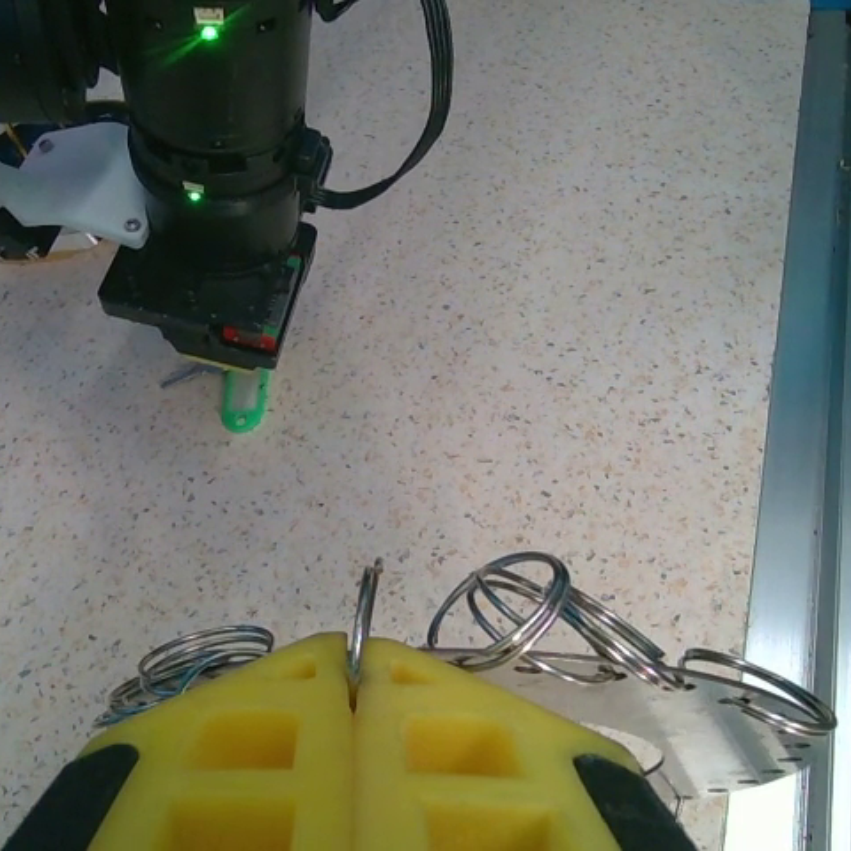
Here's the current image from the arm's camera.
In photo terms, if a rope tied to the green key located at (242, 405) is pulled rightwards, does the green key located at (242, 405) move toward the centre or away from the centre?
toward the centre
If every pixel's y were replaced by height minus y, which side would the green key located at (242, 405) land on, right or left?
left
